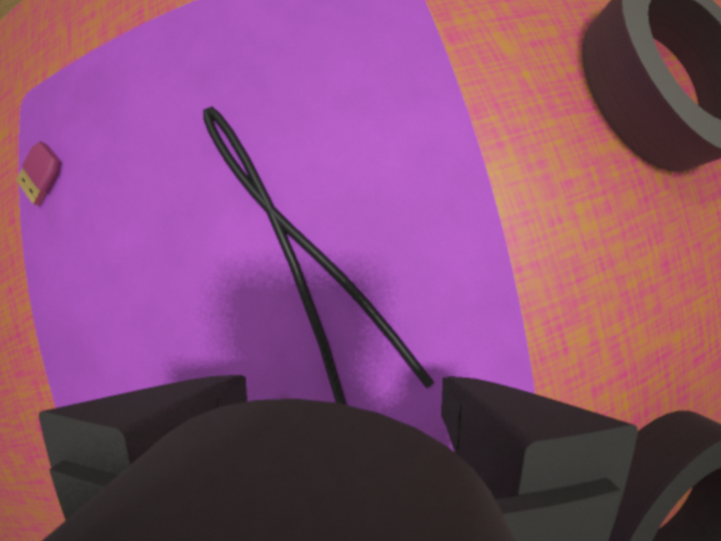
Q1. Which sits closer to the camera, point (629, 491) or the plug at (39, 173), in this frame? Reply in plain English.
A1. Point (629, 491), I think.

Q2. Say the depth of point (367, 260). Give it in m. Reply in plain English.
A2. 0.179 metres.

Q3. If you stretched a string from the plug at (39, 173) straight to point (367, 260), how long would it be, in m? Reply in plain English.
A3. My estimate is 0.206 metres.

Q4. Depth estimate for point (465, 104), please. Give it in m. Reply in plain English.
A4. That's 0.176 metres.

